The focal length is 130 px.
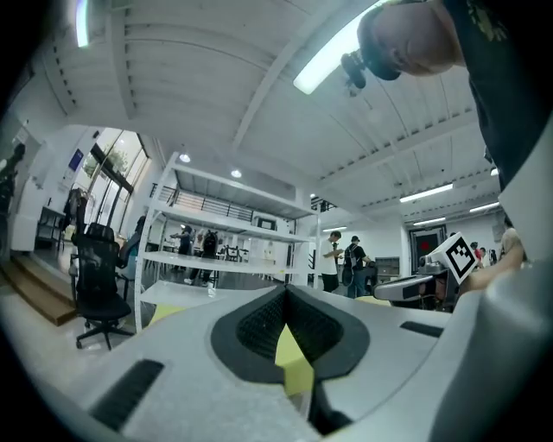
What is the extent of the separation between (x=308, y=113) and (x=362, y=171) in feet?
4.55

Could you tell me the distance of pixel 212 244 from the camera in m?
2.61

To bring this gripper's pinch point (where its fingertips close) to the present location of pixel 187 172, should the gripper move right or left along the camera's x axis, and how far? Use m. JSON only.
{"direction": "left", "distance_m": 0.933}

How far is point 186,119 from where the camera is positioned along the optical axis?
4.763ft

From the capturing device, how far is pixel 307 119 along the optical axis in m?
1.49

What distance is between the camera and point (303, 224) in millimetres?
2307

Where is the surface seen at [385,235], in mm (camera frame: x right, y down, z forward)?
(3757, 522, 3982)

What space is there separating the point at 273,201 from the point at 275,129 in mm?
1104

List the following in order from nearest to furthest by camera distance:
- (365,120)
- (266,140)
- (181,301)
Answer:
1. (181,301)
2. (365,120)
3. (266,140)

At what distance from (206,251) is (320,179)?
115.94 inches

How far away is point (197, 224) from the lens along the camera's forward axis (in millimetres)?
1521

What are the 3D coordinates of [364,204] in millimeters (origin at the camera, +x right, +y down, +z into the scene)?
(2542, -514, 3629)

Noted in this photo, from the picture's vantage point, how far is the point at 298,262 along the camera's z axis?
2.13 m

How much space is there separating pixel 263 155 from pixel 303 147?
72.5cm

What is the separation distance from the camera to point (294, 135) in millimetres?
1777

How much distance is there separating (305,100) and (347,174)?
151.8 centimetres

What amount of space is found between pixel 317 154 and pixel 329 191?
1157 mm

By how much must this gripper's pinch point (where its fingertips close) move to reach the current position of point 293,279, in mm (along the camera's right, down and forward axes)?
(195, 953, 2021)

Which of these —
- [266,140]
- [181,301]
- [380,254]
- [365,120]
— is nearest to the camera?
[181,301]

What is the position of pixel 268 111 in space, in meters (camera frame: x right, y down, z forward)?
(-0.174, -1.437, 1.423)

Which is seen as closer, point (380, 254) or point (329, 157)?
point (329, 157)

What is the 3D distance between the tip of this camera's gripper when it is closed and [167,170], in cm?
147.2

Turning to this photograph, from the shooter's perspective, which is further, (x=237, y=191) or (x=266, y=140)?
(x=266, y=140)

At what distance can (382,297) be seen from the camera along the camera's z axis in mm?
176

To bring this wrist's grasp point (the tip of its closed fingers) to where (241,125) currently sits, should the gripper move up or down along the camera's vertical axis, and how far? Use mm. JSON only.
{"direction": "up", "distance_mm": 1321}

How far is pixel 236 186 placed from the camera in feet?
4.35

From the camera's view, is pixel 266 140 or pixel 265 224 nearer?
pixel 265 224
